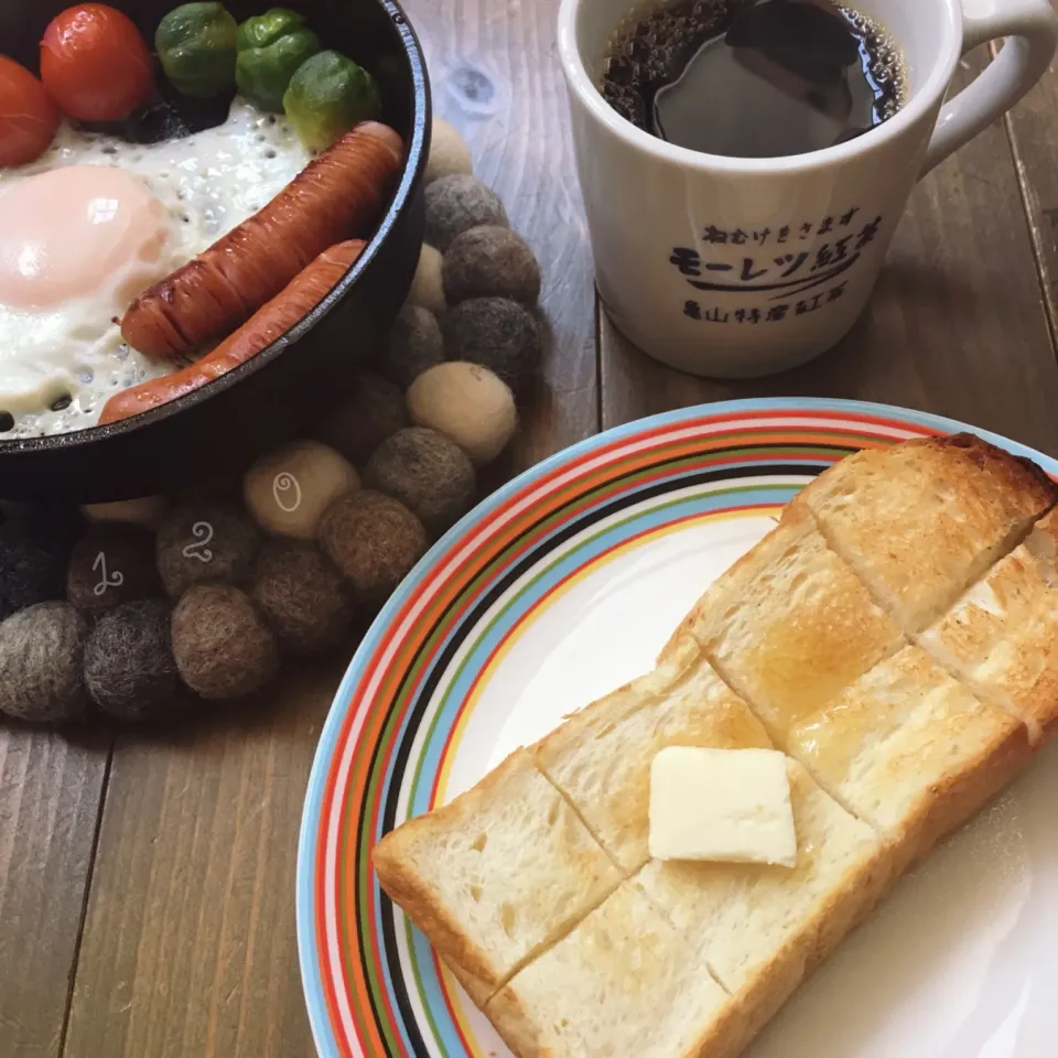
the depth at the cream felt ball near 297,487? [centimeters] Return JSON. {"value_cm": 33.3}
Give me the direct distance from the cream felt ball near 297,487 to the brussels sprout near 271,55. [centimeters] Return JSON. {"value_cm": 10.0}
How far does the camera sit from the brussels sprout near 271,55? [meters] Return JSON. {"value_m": 0.358}
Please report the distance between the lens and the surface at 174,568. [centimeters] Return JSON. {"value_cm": 32.9}
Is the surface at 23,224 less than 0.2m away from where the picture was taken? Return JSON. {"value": false}
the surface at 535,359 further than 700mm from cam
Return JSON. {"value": false}
